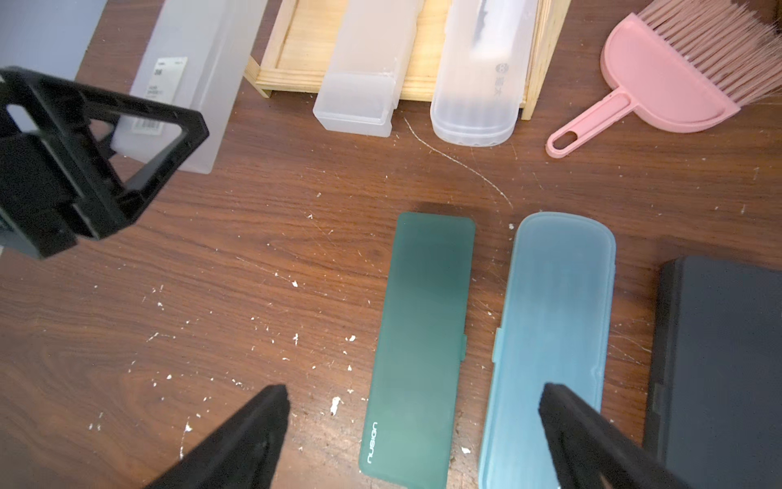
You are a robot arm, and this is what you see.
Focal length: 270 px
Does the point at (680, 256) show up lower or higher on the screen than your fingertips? higher
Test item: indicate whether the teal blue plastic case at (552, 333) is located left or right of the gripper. right
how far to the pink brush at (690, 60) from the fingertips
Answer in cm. 37 centimeters
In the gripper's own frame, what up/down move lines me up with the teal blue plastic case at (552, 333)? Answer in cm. down by 7 centimeters
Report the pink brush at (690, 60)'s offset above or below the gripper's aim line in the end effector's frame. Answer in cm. up by 12 centimeters
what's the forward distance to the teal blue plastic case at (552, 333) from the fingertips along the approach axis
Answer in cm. 10 centimeters
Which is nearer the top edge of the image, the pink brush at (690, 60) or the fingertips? the pink brush at (690, 60)
